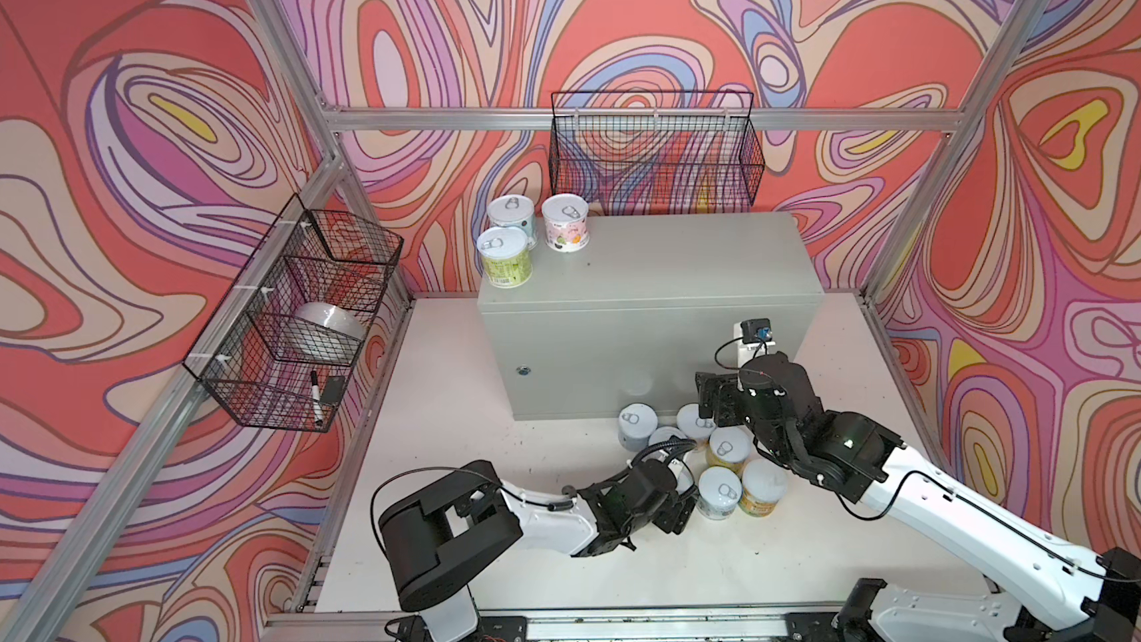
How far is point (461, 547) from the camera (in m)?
0.453
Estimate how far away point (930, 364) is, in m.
1.058
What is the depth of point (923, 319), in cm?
108.2
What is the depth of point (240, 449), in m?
0.731
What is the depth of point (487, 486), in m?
0.513
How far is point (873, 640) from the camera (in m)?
0.648
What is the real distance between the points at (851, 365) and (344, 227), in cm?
111.4
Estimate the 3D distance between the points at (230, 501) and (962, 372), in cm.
127.5
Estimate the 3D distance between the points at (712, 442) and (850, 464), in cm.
43.2
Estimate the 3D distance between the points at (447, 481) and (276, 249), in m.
0.532
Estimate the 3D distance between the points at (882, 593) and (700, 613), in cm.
27.5
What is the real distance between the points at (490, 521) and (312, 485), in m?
0.609
